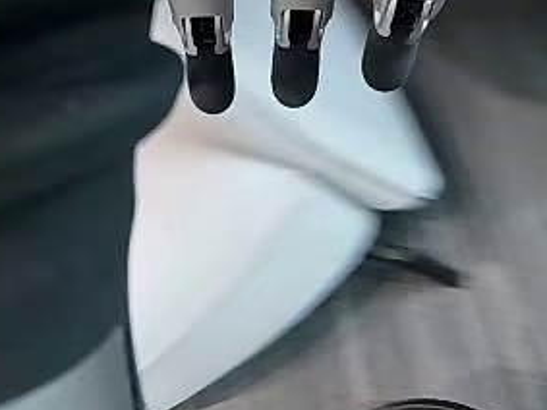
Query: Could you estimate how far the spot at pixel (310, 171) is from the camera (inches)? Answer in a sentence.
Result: The depth is 20.8 inches.
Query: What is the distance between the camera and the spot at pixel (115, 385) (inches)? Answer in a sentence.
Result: It's about 2.8 inches away.
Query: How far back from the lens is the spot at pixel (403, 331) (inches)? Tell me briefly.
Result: Somewhere near 28.1 inches.
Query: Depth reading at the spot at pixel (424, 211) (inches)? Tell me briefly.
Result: Maybe 28.5 inches.
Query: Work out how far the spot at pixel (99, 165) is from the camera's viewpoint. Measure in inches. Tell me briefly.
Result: Approximately 2.4 inches.
